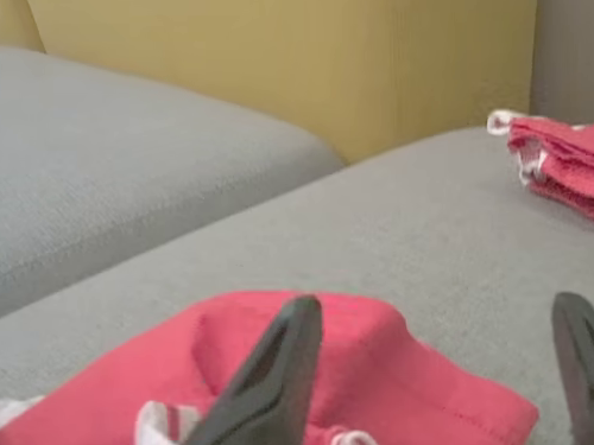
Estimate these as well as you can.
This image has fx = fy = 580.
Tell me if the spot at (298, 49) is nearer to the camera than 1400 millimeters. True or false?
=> True.
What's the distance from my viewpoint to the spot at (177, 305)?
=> Approximately 317 millimeters.
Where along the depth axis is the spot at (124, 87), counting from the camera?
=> Approximately 898 millimeters.
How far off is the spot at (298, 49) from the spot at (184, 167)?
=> Approximately 234 millimeters.
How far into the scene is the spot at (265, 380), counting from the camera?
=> Approximately 87 millimeters.
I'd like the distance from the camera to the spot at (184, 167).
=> Approximately 598 millimeters.
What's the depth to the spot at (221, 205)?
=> Approximately 583 millimeters.
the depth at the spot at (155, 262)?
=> Approximately 379 millimeters.
